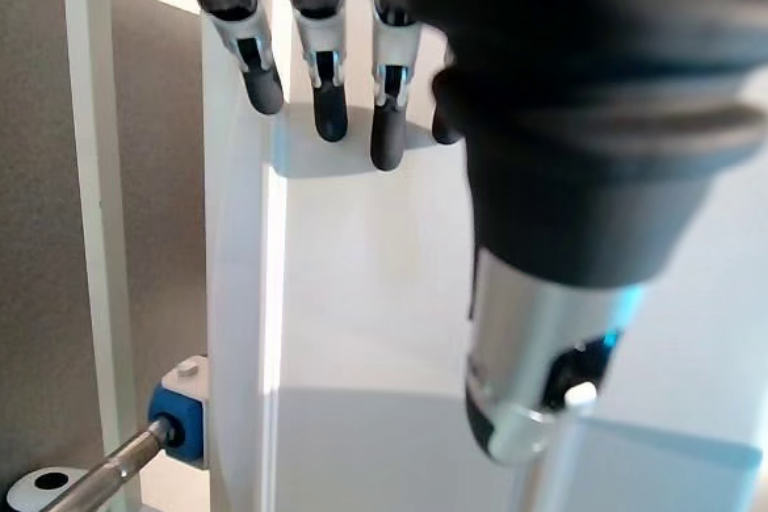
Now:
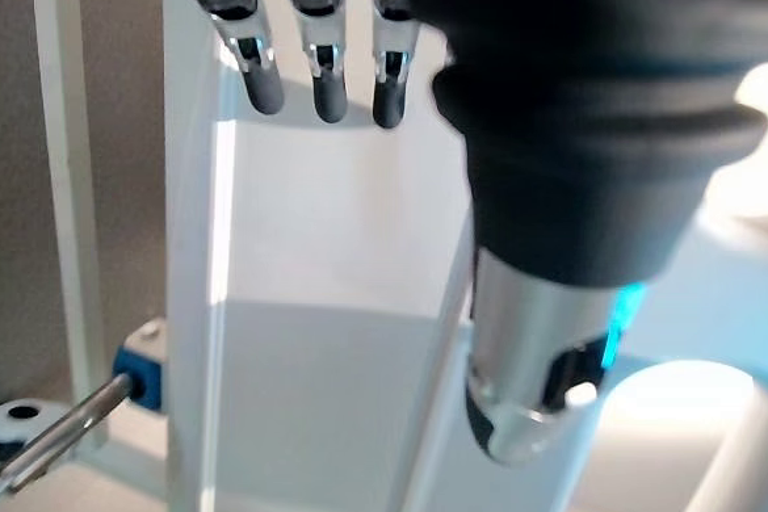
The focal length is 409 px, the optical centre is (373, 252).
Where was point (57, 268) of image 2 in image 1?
[88, 322]
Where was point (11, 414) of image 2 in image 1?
[39, 482]
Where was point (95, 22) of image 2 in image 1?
[126, 78]
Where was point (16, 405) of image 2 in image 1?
[44, 472]
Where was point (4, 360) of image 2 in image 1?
[32, 423]
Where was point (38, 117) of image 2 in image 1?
[72, 169]
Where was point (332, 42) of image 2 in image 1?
moved
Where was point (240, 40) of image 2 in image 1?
on the gripper
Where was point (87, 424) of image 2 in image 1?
[121, 478]
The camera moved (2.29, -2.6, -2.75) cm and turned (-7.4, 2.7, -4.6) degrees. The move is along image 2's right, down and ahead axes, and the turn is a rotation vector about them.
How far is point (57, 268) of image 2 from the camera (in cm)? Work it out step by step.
Same point in image 1: (88, 322)
Lens distortion: small
Corrected for the turn = (88, 322) rotated by (7.4, -2.7, 4.6) degrees = (59, 246)
Shift in y = 246 - 268 = -22 px
Pixels from centre = 246 - 252 = -6 px
Depth = (focal length * move down - pixels from centre * move ahead) / shift = (409 * (-2.6) - (-6) * (-2.75)) / (-22) = (-1063.4 - 16.5) / (-22) = -1079.9 / (-22) = 49.1 cm
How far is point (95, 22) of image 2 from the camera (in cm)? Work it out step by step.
Same point in image 1: (126, 78)
Lens distortion: small
Corrected for the turn = (126, 78) rotated by (7.4, -2.7, 4.6) degrees = (98, -18)
Shift in y = -18 - 22 = -40 px
Pixels from centre = -18 - 252 = -270 px
Depth = (focal length * move down - pixels from centre * move ahead) / shift = (409 * (-2.6) - (-270) * (-2.75)) / (-40) = (-1063.4 - 742.5) / (-40) = -1805.9 / (-40) = 45.1 cm
